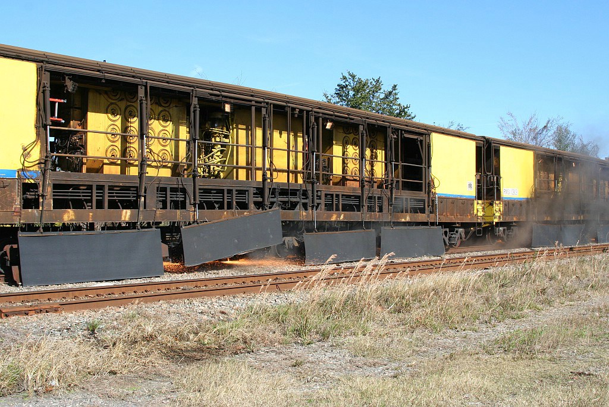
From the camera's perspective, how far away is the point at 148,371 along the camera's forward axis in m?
5.30

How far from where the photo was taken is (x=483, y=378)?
507 cm

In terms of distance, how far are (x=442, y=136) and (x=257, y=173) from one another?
23.7 feet

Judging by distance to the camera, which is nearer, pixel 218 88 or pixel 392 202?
pixel 218 88

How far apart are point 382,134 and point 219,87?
6526mm

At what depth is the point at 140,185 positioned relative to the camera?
11.0m

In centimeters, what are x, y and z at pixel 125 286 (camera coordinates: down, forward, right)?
(137, 896, -296)

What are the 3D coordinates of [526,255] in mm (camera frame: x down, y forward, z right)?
(1530, 15891, 6478)

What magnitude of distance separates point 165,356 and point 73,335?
125 cm

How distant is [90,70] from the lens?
1070 centimetres

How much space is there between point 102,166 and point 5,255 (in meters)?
2.51

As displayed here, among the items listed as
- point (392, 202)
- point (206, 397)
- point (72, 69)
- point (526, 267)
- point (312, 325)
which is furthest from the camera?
point (392, 202)

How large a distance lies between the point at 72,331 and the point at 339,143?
34.8 ft

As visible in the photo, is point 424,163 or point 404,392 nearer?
point 404,392

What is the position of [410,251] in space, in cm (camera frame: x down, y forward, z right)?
(141, 1594, 311)

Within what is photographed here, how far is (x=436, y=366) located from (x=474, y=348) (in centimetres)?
109

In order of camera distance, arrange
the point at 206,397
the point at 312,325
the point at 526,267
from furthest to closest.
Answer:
the point at 526,267 > the point at 312,325 > the point at 206,397

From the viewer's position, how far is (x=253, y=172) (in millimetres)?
13086

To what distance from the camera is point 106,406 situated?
4.32 m

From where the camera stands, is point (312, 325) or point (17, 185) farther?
point (17, 185)

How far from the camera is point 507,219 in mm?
19969

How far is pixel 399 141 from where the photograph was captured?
54.3ft

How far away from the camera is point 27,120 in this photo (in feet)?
32.3
